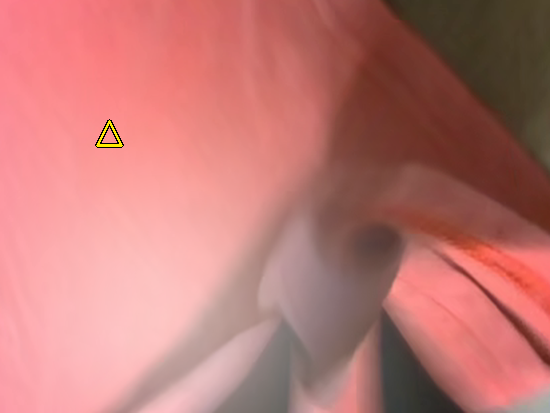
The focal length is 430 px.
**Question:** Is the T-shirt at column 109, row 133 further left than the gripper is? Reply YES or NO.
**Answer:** YES

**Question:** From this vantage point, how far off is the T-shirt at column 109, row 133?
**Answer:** 0.219 m

